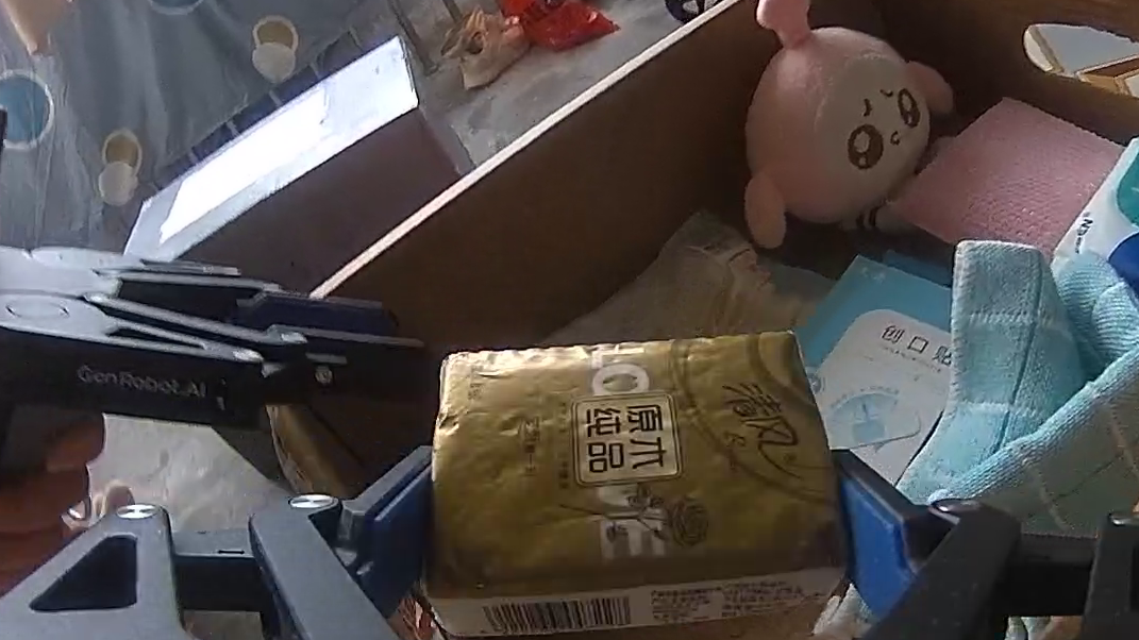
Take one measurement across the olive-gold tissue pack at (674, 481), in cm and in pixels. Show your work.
True size ≈ 6.2 cm
Edges: (434, 497), (833, 471)
Apparent size = √((833 − 434)² + (497 − 471)²) = 400 px
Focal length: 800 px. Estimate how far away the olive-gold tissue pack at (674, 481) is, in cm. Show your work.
Depth = focal length × true size ÷ apparent size = 800 × 6.2 ÷ 400 = 12.4 cm
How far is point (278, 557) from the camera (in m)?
0.08
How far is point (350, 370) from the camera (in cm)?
22.1
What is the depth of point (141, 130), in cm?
197.7
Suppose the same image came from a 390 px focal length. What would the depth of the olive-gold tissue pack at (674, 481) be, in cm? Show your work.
Depth = focal length × true size ÷ apparent size = 390 × 6.2 ÷ 400 = 6.0 cm
